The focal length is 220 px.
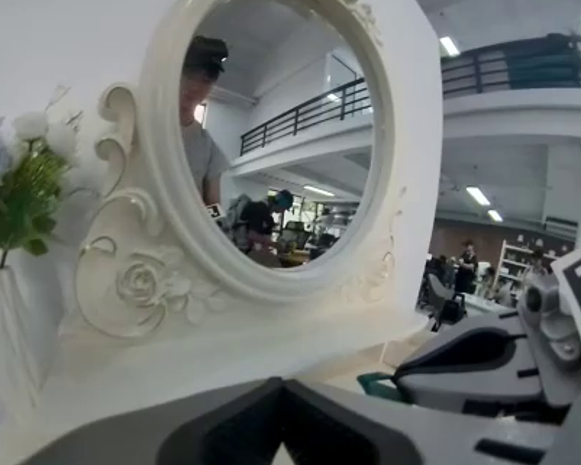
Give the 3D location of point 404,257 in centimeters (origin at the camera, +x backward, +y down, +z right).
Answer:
(-61.3, 6.6, 34.4)

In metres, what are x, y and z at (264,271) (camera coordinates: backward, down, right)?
(-0.334, 0.060, -0.041)

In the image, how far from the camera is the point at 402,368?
0.14m

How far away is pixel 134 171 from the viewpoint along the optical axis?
22.0 cm

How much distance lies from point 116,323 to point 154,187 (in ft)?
0.57

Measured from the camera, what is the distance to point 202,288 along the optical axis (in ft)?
0.94

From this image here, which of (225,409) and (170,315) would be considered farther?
(170,315)

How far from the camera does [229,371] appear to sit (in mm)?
224

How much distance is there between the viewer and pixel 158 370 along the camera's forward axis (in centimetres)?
20.1

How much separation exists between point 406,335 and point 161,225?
1.569 feet

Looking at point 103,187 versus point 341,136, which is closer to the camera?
point 103,187

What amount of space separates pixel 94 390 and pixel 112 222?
18.6cm

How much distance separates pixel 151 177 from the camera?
0.23m

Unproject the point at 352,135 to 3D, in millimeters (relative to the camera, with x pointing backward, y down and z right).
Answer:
(-3657, -1693, 1062)

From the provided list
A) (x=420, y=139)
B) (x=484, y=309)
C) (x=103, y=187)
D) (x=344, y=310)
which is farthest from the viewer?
(x=484, y=309)

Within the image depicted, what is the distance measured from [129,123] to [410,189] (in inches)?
25.17

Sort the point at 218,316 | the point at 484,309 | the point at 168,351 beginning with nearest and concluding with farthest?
the point at 168,351 < the point at 218,316 < the point at 484,309

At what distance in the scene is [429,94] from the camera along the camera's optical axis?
66.8 cm

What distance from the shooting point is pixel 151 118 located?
21.9 centimetres

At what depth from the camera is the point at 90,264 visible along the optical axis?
19.6 centimetres

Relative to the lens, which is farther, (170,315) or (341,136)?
(341,136)

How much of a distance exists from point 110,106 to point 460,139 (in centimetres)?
336.3

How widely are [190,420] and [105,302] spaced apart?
24.8cm
